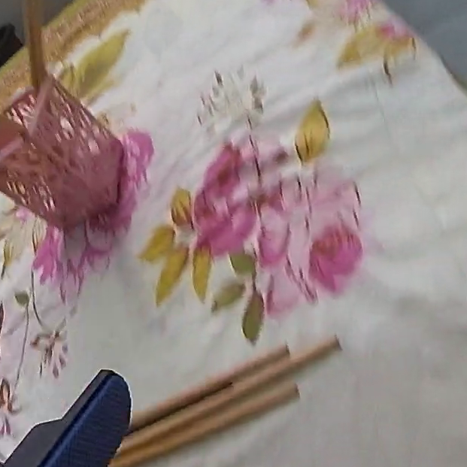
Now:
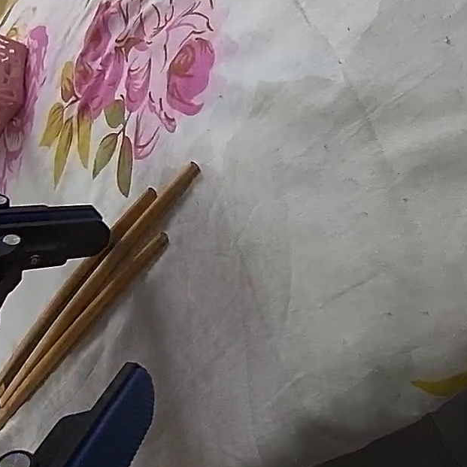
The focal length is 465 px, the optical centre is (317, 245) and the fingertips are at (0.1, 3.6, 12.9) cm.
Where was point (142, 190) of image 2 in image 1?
[275, 344]
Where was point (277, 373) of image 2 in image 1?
out of view
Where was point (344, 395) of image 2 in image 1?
out of view
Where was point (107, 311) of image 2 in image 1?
[214, 436]
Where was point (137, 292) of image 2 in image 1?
[255, 428]
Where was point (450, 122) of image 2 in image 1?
out of view
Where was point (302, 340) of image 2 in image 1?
out of view
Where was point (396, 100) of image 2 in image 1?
out of view
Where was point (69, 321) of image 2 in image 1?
[163, 435]
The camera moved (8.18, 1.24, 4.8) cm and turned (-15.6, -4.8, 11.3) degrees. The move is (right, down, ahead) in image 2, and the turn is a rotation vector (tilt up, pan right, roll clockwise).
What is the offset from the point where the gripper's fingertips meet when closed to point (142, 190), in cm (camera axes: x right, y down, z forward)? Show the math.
Same point in image 1: (275, 344)
Lens distortion: noticeable, but triangulation still works here
Without the rotation = (275, 344) rotated by (15.6, 4.8, -11.3) degrees = (322, 219)
Shift in x = 322 - 142 = 180 px
Pixels from centre = 322 - 317 = 5 px
Depth = (focal length * move right - pixels from centre * move ahead) / shift = (465 * 8.18 - 5 * 4.8) / 180 = (3803.7 - 24) / 180 = 3779.7 / 180 = 21.0 cm
Right of the camera ~ -8.4 cm
Down from the camera ~ -2.7 cm
Offset = (right, down, depth) - fingertips = (-8.4, -2.7, 21.0) - (0.1, 3.6, 12.9) = (-8.5, -6.3, 8.1) cm
Would the fingertips close on that exact spot? no
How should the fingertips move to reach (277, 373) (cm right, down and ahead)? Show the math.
Same point in image 1: out of view, so can't triangulate
Depth ~ 15.6 cm
Right of the camera = (x - centre x) * depth / focal length = (277 - 317) * 15.6 / 465 = -1.3 cm
Down from the camera = (y - centre y) * depth / focal length = (373 - 245) * 15.6 / 465 = 4.3 cm
Offset = (right, down, depth) - fingertips = (-1.3, 4.3, 15.6) - (0.1, 3.6, 12.9) = (-1.4, 0.7, 2.7) cm
Would the fingertips close on that exact spot? no
